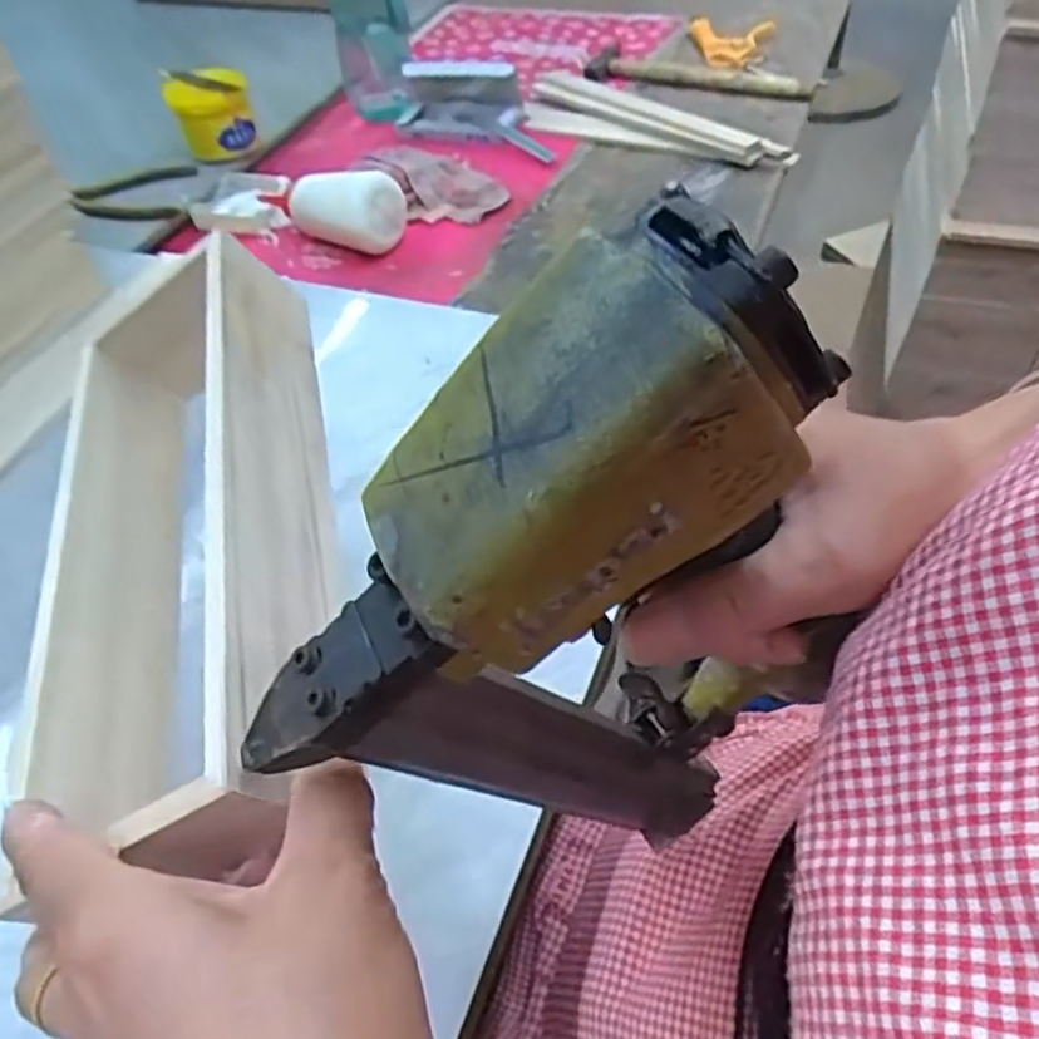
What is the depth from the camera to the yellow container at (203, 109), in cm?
83.2
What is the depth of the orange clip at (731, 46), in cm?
95.0
